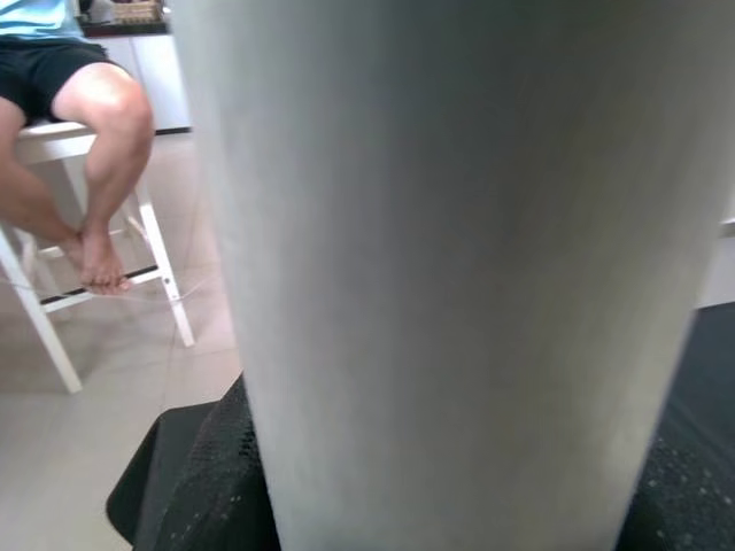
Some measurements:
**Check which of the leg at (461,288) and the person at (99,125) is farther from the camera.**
The person.

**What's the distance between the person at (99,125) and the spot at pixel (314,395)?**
40.9 inches.

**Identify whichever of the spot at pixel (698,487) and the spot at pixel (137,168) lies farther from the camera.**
The spot at pixel (137,168).

